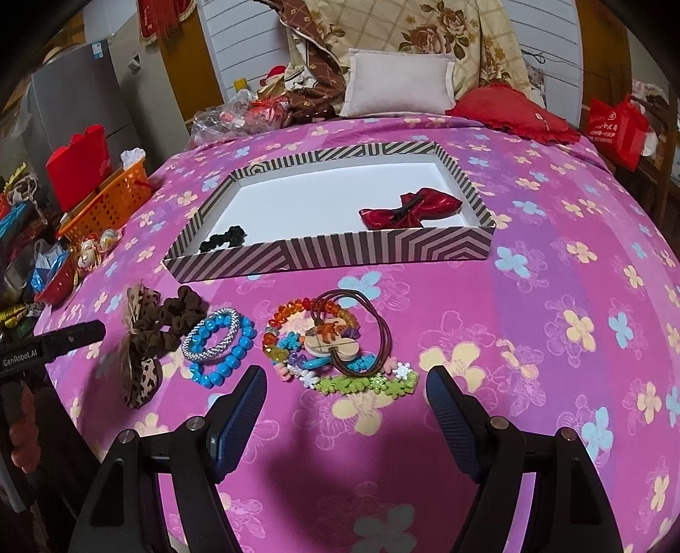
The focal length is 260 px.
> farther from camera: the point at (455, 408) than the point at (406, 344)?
no
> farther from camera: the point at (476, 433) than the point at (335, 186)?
no
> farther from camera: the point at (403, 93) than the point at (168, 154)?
no
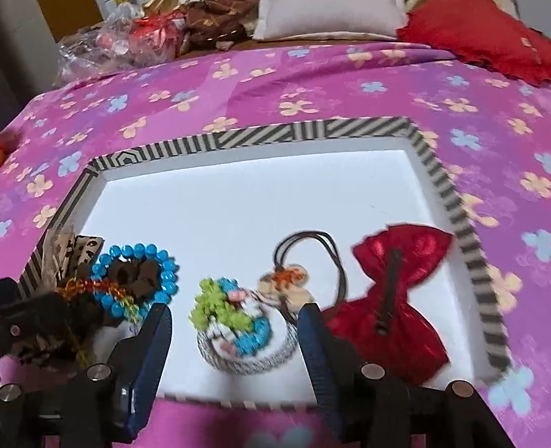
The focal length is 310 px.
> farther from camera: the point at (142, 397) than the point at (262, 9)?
no
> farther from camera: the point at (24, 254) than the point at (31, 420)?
yes
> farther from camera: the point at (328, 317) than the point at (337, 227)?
no
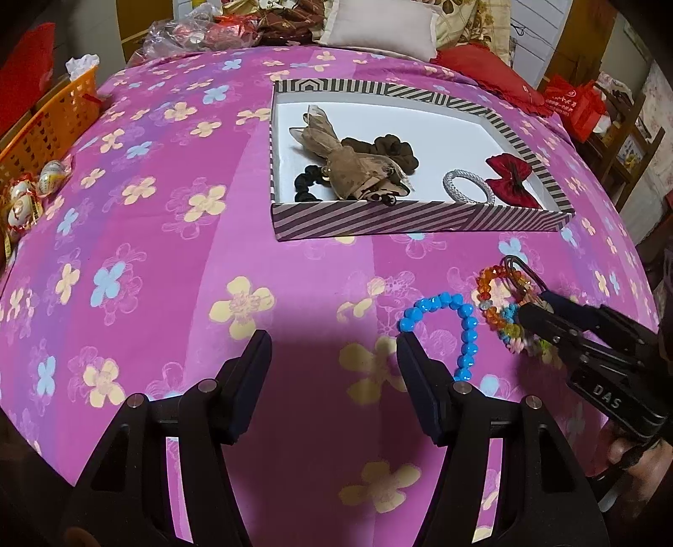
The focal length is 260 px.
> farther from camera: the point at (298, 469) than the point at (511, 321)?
no
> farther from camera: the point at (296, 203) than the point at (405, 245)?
no
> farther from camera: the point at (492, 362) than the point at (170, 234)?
no
